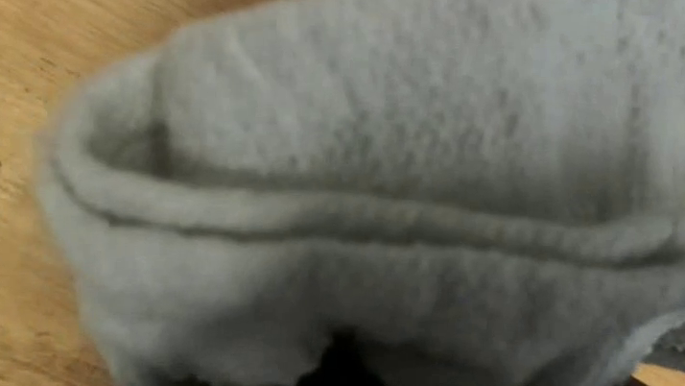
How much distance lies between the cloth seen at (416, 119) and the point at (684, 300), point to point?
0.046 m
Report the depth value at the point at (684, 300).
0.105 m
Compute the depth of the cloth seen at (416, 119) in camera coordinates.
0.113 m
